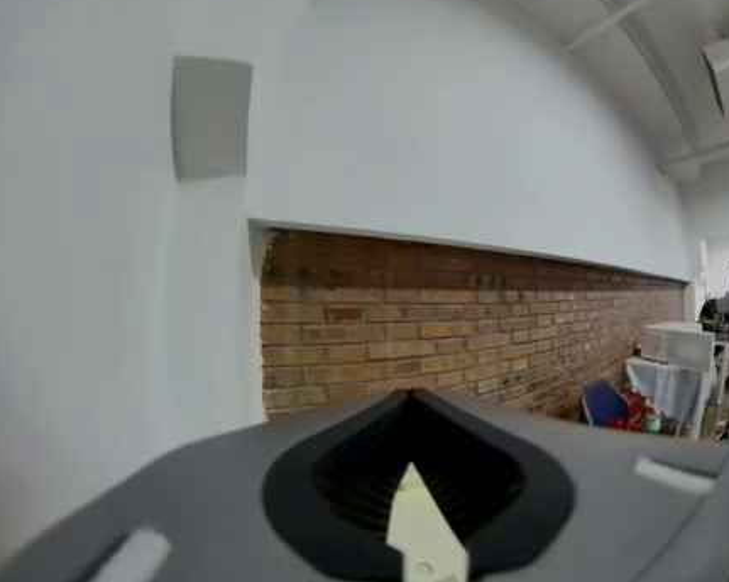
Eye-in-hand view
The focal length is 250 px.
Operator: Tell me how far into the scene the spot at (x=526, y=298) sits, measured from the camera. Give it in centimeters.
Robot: 94.9 cm
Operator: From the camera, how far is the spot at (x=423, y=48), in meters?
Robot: 0.649 m
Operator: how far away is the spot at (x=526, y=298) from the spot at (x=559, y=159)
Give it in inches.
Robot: 25.7 in
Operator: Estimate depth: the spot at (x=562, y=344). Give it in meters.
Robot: 1.025 m
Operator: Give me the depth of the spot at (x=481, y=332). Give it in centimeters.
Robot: 87.2 cm
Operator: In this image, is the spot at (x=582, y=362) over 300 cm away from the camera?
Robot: no
